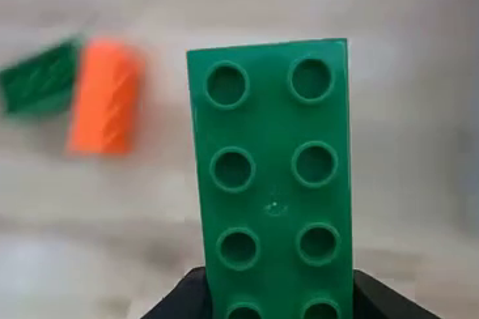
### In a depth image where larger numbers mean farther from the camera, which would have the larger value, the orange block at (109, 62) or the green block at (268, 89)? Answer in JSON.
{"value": "the orange block"}

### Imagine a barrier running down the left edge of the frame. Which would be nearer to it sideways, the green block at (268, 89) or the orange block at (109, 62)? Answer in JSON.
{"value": "the orange block"}

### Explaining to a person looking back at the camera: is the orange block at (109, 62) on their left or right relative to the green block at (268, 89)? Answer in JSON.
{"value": "right"}

